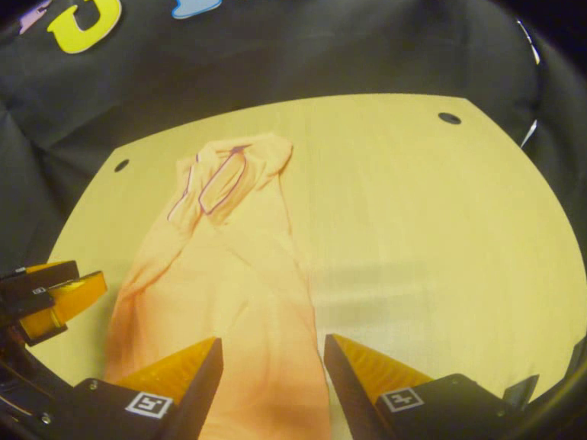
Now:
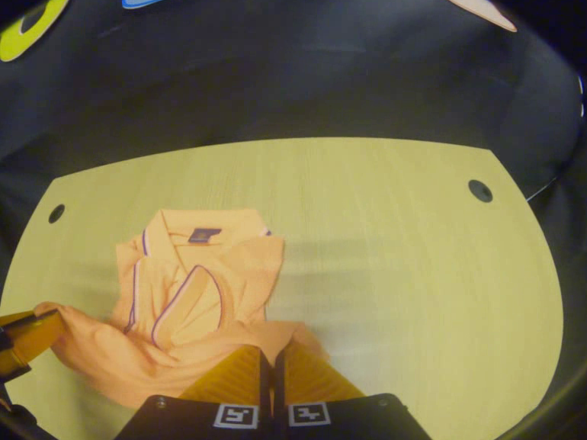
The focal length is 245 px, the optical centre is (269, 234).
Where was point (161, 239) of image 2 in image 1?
[210, 154]
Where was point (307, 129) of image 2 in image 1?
[310, 92]
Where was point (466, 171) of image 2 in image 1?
[438, 109]
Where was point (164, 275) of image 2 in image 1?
[211, 167]
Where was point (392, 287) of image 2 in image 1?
[368, 161]
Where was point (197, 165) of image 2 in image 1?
[234, 120]
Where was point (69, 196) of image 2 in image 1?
[131, 154]
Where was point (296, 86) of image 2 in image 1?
[297, 63]
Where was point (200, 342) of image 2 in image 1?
[232, 194]
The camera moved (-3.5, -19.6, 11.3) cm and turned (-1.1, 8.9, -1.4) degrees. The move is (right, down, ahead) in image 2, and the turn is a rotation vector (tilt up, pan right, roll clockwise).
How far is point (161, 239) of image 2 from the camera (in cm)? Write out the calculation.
Same point in image 1: (210, 154)
Lens distortion: too large to triangulate
Depth by eye ≈ 31.4 cm
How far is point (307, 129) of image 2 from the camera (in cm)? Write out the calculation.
Same point in image 1: (310, 92)
Lens distortion: too large to triangulate
Depth by eye ≈ 40.6 cm
